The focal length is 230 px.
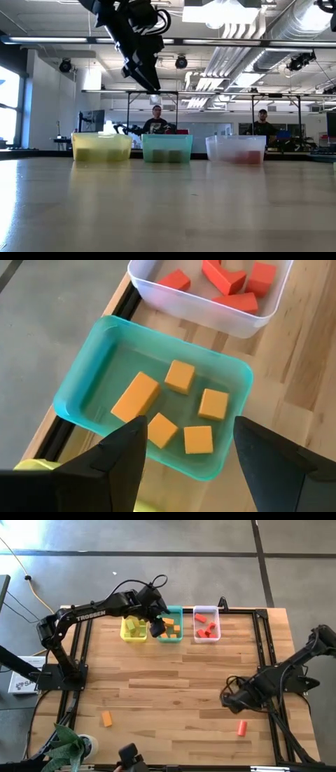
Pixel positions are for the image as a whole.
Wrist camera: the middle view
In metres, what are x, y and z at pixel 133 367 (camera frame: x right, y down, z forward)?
(-0.047, -0.025, 0.311)

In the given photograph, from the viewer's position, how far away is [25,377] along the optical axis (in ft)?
4.146

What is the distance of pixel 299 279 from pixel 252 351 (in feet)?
0.464

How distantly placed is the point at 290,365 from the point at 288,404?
0.054 meters

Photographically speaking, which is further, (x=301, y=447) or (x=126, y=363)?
(x=126, y=363)

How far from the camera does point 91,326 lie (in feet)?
4.346

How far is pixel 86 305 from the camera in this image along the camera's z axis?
1369 mm

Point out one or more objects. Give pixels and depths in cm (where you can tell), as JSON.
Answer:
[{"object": "clear bin", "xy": [190, 310]}, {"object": "teal bin", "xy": [81, 372], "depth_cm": 26.4}]

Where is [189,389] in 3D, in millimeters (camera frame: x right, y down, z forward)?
(28, 4, 291)

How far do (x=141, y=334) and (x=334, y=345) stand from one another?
0.257m

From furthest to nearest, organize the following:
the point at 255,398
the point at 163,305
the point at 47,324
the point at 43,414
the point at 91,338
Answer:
the point at 47,324 > the point at 43,414 > the point at 163,305 > the point at 255,398 > the point at 91,338

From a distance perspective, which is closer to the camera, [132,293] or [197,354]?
[197,354]

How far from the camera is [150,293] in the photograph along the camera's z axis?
0.296m

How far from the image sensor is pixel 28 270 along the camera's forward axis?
148.4cm

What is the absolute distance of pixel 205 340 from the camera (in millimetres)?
315

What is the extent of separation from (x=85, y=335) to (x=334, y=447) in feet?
4.249

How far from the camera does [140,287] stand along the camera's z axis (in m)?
0.292

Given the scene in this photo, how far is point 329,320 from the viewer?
30.8cm
